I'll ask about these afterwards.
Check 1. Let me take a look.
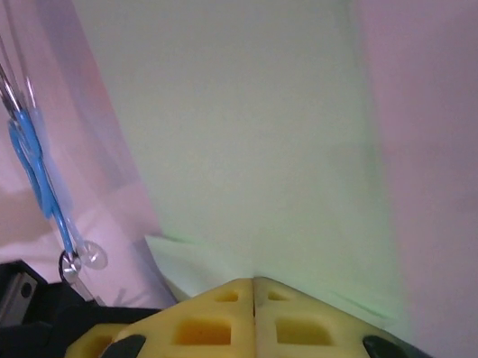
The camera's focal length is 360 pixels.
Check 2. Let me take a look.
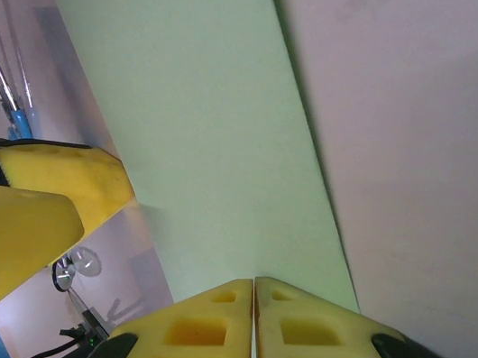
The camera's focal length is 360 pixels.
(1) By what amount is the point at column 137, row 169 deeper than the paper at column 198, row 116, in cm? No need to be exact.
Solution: 5 centimeters
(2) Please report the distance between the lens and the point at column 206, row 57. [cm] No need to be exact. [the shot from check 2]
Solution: 8 centimeters
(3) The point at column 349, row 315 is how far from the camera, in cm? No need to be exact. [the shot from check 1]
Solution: 7 centimeters
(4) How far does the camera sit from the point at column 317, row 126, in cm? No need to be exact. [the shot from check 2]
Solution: 6 centimeters
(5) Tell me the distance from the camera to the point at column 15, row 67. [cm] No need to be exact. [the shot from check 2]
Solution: 29 centimeters
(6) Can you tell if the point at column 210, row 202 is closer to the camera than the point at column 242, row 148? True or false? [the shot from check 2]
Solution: false
